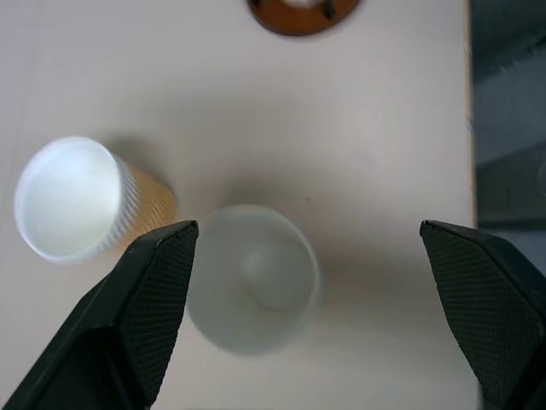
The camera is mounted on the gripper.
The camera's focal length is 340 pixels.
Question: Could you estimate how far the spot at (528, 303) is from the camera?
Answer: The spot at (528, 303) sits about 0.060m away.

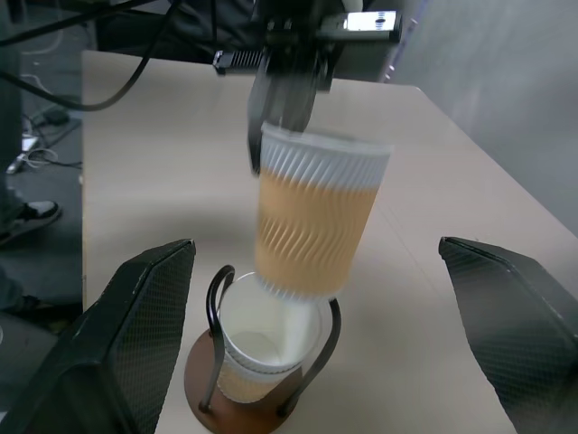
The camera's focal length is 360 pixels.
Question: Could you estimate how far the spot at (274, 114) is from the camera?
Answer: The spot at (274, 114) sits about 0.196m away.

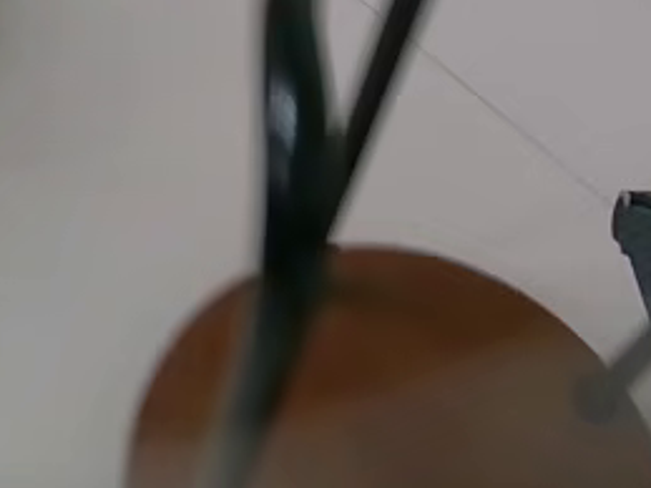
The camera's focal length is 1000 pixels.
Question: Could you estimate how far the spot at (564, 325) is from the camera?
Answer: The spot at (564, 325) sits about 0.237m away.

